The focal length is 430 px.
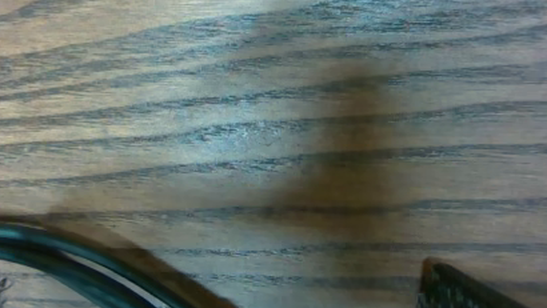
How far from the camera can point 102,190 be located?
0.353 ft

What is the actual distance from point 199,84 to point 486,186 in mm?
67

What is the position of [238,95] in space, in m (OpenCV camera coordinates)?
(-0.009, -0.014, 0.102)

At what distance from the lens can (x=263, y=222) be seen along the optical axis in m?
0.106

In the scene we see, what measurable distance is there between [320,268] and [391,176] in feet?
0.089

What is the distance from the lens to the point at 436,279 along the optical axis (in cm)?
9.8

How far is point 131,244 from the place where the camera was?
4.30 inches

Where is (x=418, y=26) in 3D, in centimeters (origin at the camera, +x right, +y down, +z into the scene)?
(3.1, -2.8, 9.7)

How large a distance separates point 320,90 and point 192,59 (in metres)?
0.031

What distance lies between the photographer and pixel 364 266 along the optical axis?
0.105m

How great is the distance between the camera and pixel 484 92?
9.8 cm

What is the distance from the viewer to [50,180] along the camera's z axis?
10.8cm

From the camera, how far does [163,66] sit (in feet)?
0.334

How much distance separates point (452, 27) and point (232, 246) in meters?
0.070

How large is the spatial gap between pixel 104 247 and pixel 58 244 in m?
0.013

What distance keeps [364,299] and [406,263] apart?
0.013m

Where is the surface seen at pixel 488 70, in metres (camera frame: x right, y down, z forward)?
(0.045, -0.018, 0.097)

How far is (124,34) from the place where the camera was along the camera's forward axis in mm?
101
